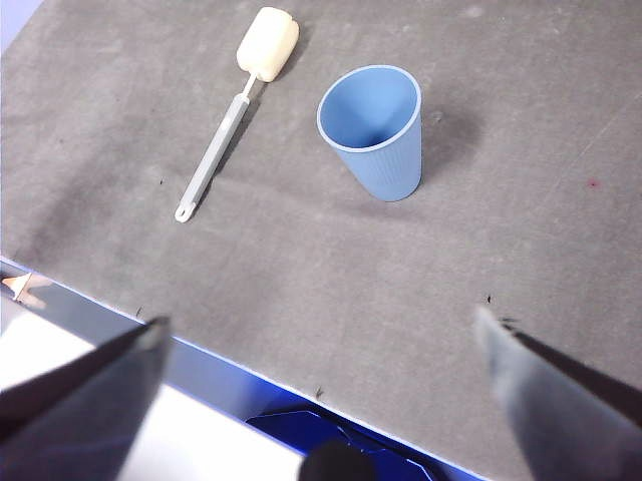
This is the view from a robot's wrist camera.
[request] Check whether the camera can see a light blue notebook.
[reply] No
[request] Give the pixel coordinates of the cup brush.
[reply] (233, 105)
